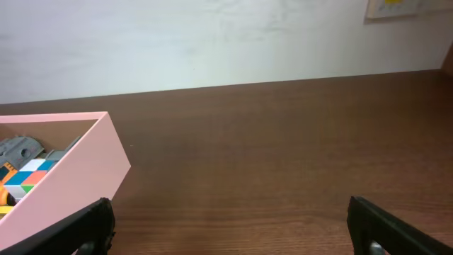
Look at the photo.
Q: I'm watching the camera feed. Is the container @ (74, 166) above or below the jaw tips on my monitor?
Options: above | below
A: above
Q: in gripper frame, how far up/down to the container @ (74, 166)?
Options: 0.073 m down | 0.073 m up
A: 0.073 m down
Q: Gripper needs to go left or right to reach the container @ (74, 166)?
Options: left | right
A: left
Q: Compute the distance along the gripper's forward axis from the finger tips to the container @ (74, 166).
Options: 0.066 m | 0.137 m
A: 0.137 m
